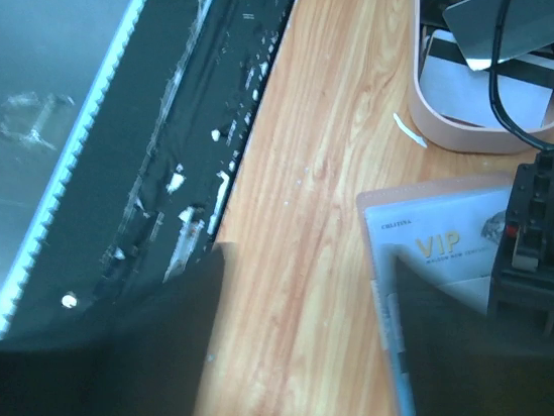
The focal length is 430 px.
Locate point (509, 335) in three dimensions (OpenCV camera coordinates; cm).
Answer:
(3.9, 2.2, 7.0)

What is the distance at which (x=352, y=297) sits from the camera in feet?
0.905

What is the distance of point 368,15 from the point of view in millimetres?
330

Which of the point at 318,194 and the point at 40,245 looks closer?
the point at 318,194

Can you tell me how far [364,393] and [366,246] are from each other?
0.294 feet

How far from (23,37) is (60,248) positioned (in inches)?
7.36

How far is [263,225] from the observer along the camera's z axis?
0.980 feet

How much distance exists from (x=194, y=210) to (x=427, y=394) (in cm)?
24.6

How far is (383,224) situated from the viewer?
265 millimetres

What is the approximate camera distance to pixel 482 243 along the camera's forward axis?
10.01 inches

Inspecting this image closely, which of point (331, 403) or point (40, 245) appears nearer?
point (331, 403)

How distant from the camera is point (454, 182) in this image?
0.284 m

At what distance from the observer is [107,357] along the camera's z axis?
69 millimetres

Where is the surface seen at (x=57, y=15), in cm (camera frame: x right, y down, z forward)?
(-18.1, -16.0, 37.4)

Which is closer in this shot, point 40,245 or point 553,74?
point 553,74

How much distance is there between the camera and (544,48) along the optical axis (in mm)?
268

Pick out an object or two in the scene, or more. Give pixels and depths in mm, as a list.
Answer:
- white VIP card (446, 247): 257 mm
- light striped card (461, 88): 278 mm
- black card (532, 4): 270 mm

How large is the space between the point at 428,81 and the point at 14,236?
308 millimetres
